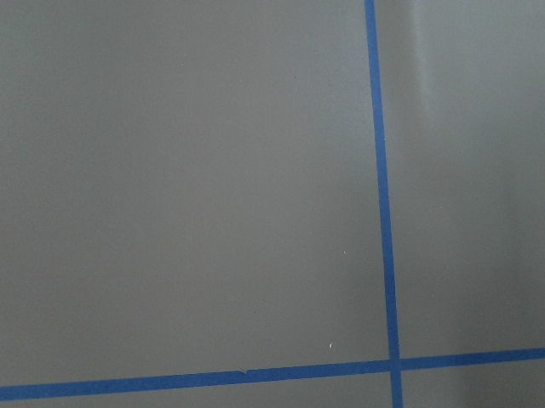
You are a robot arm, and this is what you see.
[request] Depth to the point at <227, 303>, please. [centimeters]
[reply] 33.3 cm
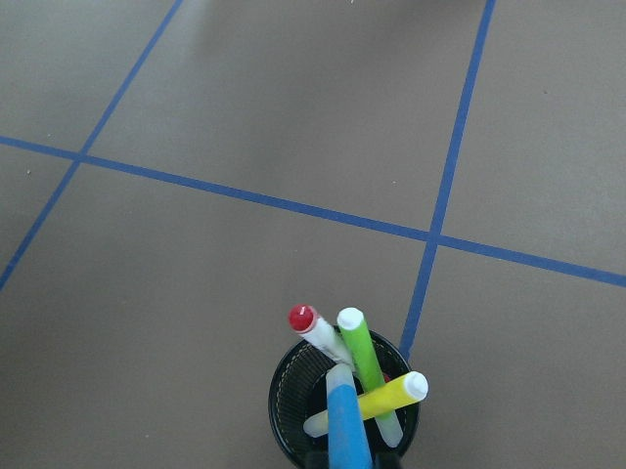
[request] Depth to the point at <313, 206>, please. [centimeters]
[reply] 44.0 cm
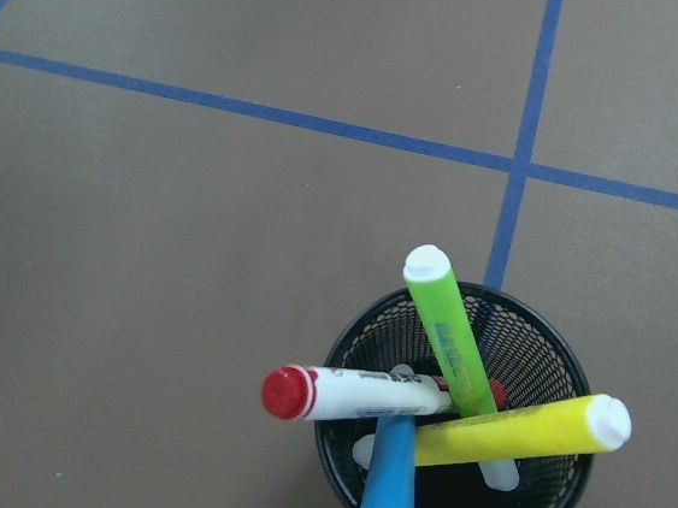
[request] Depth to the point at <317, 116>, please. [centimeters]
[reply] 35.4 cm
